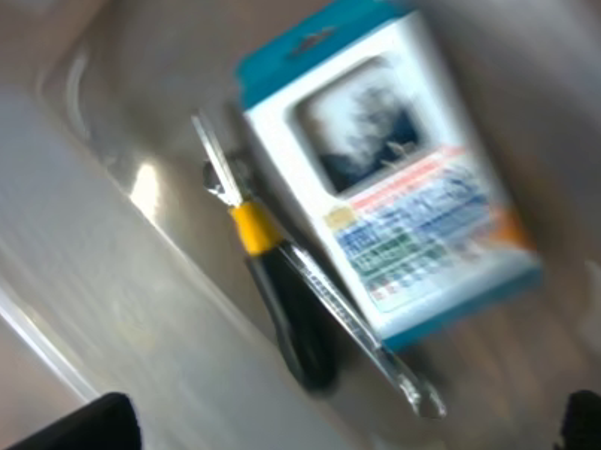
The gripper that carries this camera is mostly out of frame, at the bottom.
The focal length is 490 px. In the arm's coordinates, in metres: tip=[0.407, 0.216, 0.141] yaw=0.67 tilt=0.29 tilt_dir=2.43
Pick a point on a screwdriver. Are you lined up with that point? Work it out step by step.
Screwdriver: pixel (294, 309)
Spot straight below the gripper: (358, 289)
Error right in the picture ≈ -0.032 m
Error up in the picture ≈ -0.014 m
Picture right, in the arm's axes = (cos(yaw), sin(yaw)) = (cos(0.67), sin(0.67)) = (0.784, 0.621)
Picture up, in the arm's axes = (-sin(yaw), cos(yaw)) = (-0.621, 0.784)
Move = error right × picture right + error up × picture up = -0.032 × (0.784, 0.621) + (-0.014) × (-0.621, 0.784) = (-0.016, -0.031) m
New position = tip + move = (0.407, 0.216) + (-0.016, -0.031) = (0.391, 0.185) m
Distance to move = √((-0.016)² + (-0.031)²) = 0.035 m
Lined up (within 0.02 m)? 0.035 ≥ 0.02, so no
